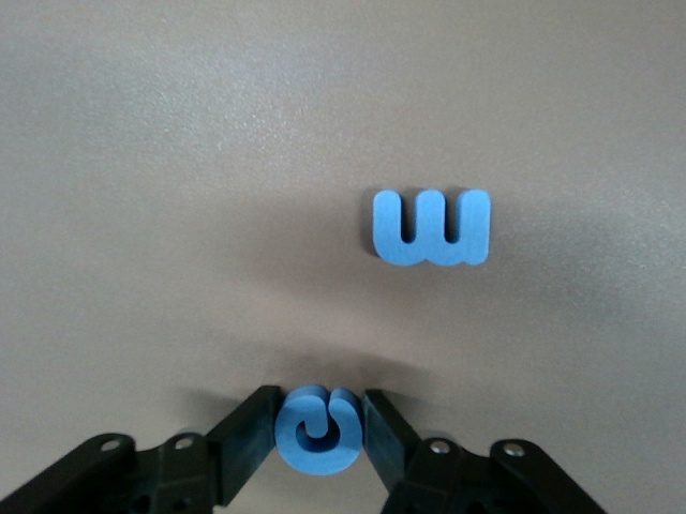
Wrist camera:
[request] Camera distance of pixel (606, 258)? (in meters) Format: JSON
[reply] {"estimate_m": 0.140}
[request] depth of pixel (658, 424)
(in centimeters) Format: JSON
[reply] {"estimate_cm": 15.0}
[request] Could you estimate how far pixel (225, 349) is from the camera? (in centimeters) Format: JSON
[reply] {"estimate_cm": 15.0}
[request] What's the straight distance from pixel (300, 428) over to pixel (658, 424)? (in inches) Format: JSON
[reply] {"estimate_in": 5.1}
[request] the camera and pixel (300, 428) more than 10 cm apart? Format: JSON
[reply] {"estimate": true}
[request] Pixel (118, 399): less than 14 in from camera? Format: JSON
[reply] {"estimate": true}
